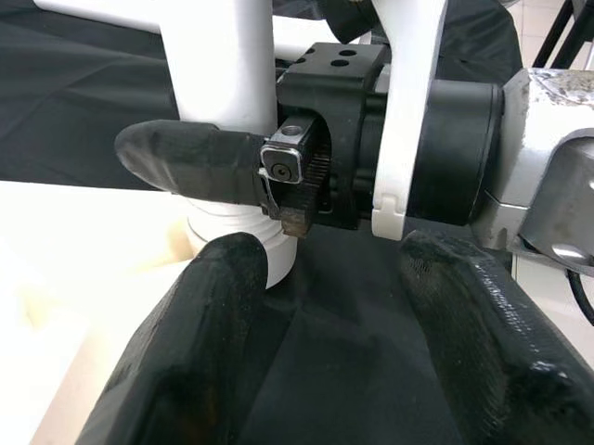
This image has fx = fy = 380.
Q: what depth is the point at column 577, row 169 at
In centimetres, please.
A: Around 9.2cm.
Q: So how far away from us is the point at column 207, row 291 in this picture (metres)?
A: Depth: 0.067m.
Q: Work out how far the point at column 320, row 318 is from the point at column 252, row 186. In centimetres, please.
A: About 9.4cm.
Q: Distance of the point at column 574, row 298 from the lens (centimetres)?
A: 18.6cm from the camera.
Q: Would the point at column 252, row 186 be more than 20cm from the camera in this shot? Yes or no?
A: No
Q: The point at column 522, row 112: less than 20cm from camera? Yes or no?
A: Yes
